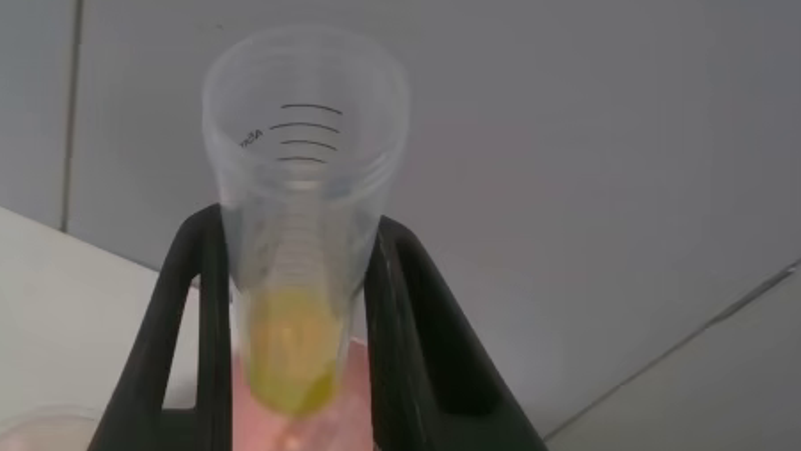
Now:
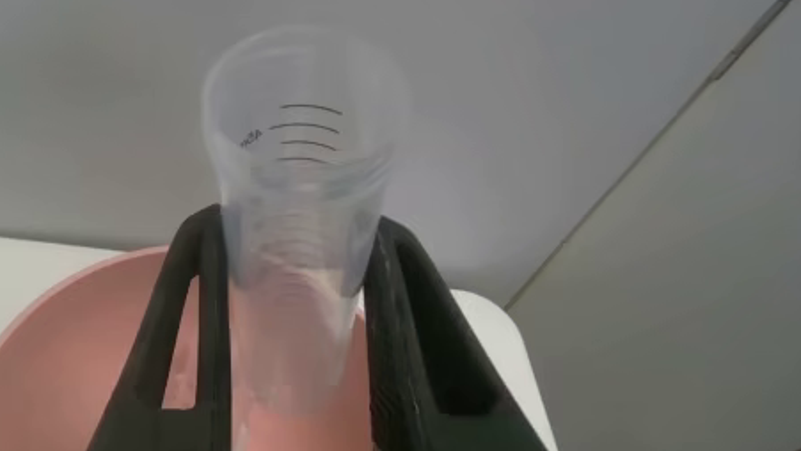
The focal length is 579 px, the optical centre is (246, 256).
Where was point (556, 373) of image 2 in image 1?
out of view
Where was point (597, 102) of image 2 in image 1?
[634, 320]
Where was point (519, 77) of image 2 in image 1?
[582, 290]
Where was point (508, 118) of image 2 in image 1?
[569, 313]
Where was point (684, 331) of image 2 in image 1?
out of view
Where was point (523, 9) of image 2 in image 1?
[592, 252]
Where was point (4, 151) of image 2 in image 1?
hidden
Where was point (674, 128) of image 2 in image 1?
[686, 352]
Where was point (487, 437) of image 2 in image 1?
on the gripper
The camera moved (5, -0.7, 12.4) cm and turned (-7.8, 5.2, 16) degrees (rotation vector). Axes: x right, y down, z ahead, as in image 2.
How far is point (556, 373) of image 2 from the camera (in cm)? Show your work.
Same point in image 1: out of view, so can't triangulate
Depth by eye ≈ 40.5 cm
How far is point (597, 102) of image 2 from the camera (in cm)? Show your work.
Same point in image 1: (634, 320)
Lens distortion: small
Corrected for the turn = (634, 320) rotated by (7.8, -5.2, -16) degrees = (557, 144)
Parallax in y = 144 - 102 = 42 px
Pixels from centre = 144 - 256 = -112 px
Depth = (focal length · move down - pixels from centre · move ahead) / parallax = (579 · (-0.7) - (-112) · 12.4) / 42 = (-405.3 - (-1388.8)) / 42 = 983.5 / 42 = 23.4 cm
